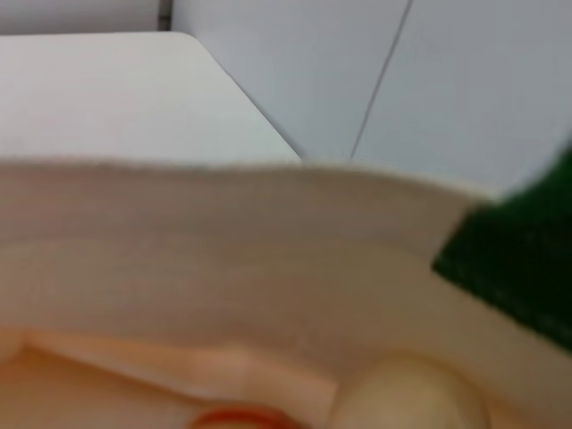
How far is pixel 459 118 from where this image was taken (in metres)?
0.368

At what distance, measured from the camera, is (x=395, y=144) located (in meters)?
0.424

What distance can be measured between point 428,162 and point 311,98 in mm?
146

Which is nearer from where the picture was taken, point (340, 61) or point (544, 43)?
point (544, 43)

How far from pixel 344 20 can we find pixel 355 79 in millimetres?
48

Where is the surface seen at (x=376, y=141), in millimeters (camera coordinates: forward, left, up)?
(440, -69, 60)

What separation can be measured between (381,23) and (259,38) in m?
0.173

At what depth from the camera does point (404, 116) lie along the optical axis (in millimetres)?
410

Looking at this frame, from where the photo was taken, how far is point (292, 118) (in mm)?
529

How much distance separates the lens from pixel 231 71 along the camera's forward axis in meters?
0.603

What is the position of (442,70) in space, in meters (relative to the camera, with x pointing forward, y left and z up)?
(0.371, -0.103, 0.099)

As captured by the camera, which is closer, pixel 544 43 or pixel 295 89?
pixel 544 43

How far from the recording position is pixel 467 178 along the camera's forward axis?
373 millimetres

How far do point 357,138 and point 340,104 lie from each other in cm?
3.5

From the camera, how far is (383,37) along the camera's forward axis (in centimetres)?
41.1

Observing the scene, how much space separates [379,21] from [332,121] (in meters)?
0.099

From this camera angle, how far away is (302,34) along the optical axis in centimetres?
48.9

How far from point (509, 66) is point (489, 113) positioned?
32 millimetres

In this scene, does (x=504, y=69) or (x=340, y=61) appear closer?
(x=504, y=69)

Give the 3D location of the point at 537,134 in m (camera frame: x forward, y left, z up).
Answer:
(0.323, -0.145, 0.048)

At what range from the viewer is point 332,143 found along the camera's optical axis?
48.8 centimetres
